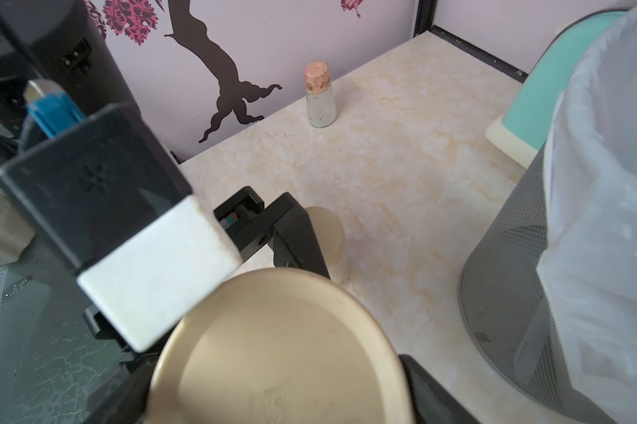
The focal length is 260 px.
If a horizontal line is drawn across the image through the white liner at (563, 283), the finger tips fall below it.
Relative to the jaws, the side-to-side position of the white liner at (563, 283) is 15.1 cm to the right.
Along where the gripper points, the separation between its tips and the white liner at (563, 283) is 5.1 cm.
